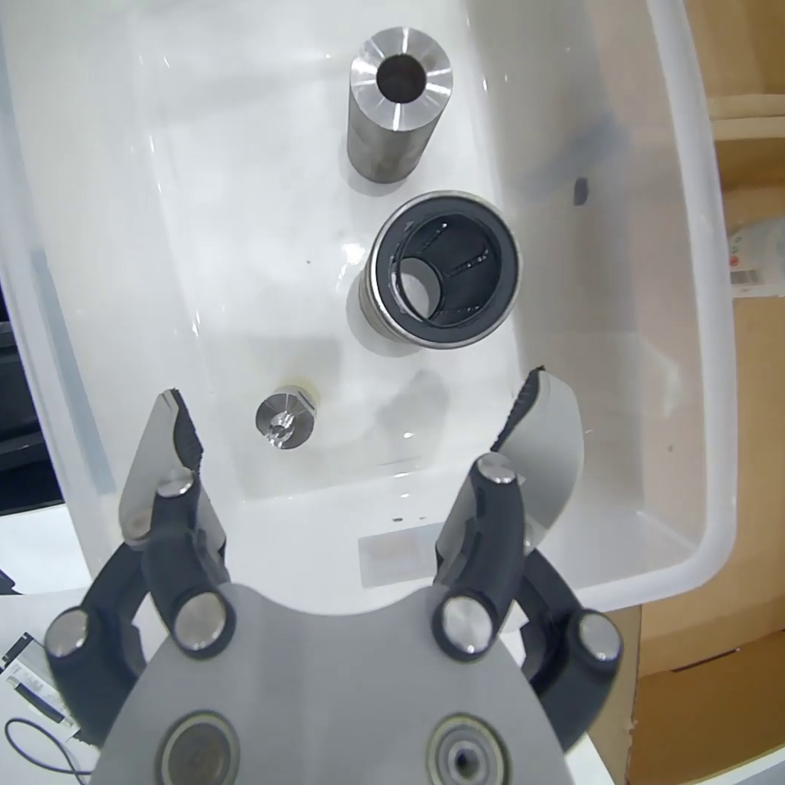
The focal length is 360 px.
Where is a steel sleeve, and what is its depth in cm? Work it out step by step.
Pixel: (399, 111)
Edge pixels: (348, 103), (444, 107)
Size in pixels = √((444 − 348)² + (107 − 103)²) = 96 px
Physical size ≈ 3.5 cm
Depth = focal length × physical size ÷ size in pixels = 360 × 3.5 ÷ 96 = 13.1 cm
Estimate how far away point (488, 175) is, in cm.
17.7
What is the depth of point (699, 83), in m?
0.08
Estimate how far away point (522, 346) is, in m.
0.19
